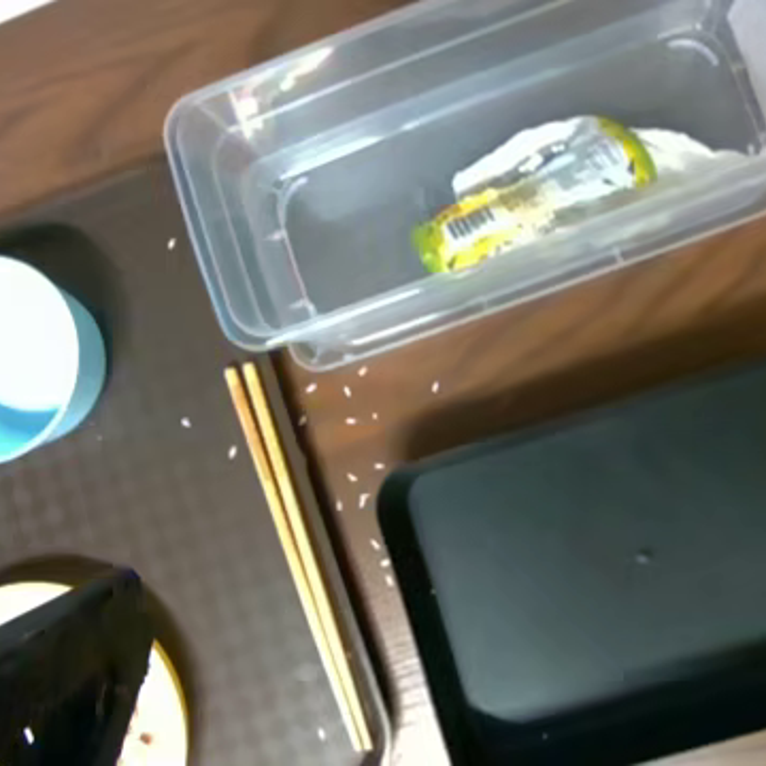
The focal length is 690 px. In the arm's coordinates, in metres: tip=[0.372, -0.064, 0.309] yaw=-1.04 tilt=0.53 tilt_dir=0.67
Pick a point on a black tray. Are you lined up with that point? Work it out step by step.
Black tray: at (626, 543)
Going straight down, the gripper lands at: (527, 491)
Error right in the image ~ 0.057 m
Error up in the image ~ -0.029 m
Image right, in the arm's axes = (cos(yaw), sin(yaw)) = (cos(-1.04), sin(-1.04)) = (0.506, -0.862)
Image up, in the arm's axes = (-sin(yaw), cos(yaw)) = (0.862, 0.506)
Move = error right * image right + error up * image up = 0.057 * (0.506, -0.862) + (-0.029) * (0.862, 0.506) = (0.004, -0.064) m
New position = tip + move = (0.372, -0.064) + (0.004, -0.064) = (0.376, -0.128) m
Length of the move = sqrt(0.004**2 + (-0.064)**2) = 0.064 m
Lined up (within 0.02 m)? 0.064 >= 0.02, so no
